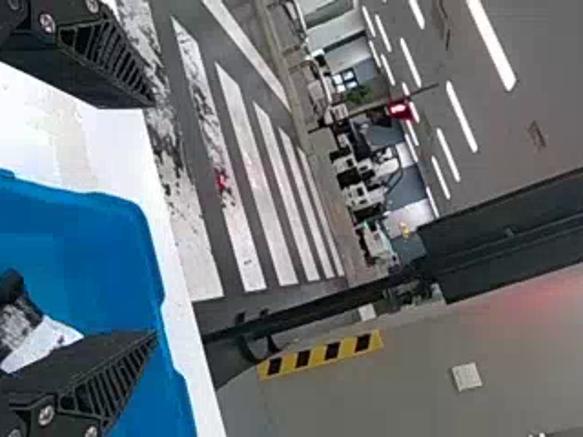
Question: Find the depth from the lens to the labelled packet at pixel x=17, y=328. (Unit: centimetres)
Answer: I'd say 31.0 centimetres.

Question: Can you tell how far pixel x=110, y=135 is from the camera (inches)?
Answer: Somewhere near 23.3 inches.

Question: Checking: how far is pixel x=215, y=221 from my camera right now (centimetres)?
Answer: About 263.8 centimetres.

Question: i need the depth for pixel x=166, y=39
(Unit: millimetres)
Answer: Depth: 2909 millimetres.

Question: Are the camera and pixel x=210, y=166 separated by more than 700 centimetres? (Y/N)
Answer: N

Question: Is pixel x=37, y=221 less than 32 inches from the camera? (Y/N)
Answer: Y

